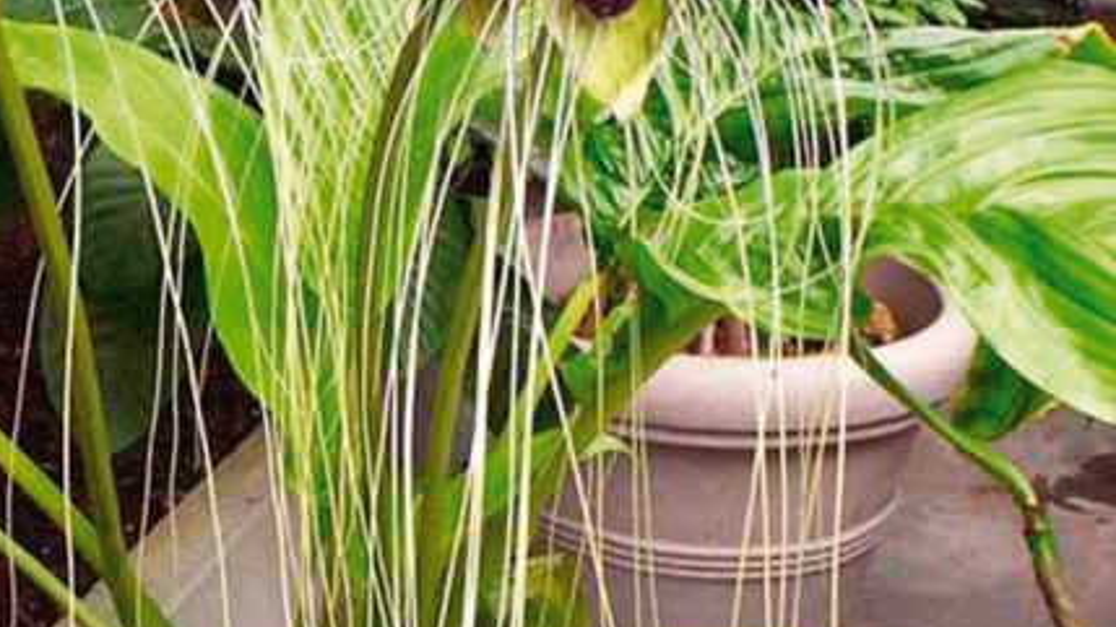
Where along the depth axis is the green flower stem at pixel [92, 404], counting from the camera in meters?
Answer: 1.53 m
